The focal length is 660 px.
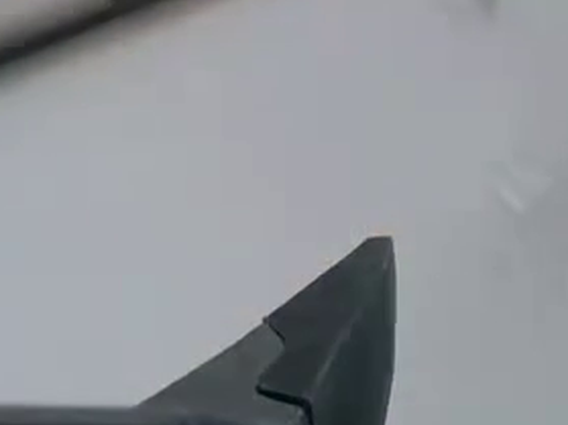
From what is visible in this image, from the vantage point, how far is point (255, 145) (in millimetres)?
452

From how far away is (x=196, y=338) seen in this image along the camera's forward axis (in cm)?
38.6

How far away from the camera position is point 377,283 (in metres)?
0.086

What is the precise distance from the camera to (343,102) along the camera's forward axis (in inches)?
19.00

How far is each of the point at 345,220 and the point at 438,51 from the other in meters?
0.185

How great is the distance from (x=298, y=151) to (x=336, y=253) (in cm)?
7.8

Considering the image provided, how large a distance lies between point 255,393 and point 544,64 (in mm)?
548

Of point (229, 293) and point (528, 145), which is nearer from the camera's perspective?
point (229, 293)

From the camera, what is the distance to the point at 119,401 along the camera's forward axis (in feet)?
1.200

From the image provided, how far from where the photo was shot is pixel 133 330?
38.4cm

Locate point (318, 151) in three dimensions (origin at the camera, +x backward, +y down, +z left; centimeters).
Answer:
(-45.9, -4.2, -2.5)

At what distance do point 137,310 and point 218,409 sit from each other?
0.338 m

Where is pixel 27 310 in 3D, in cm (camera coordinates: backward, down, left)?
(-38.0, 4.9, 12.9)

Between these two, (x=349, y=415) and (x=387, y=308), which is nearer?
(x=349, y=415)

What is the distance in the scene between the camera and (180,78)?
466 mm

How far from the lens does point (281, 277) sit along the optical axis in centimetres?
41.1

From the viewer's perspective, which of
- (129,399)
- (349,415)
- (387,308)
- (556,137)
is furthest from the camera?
(556,137)

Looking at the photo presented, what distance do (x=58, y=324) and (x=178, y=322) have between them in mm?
59

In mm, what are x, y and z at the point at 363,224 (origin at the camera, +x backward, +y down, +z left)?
(-438, 8, -54)

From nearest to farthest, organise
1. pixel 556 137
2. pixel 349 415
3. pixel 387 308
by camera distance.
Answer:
1. pixel 349 415
2. pixel 387 308
3. pixel 556 137

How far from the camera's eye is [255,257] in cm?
41.5

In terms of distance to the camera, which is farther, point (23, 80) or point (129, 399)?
point (23, 80)
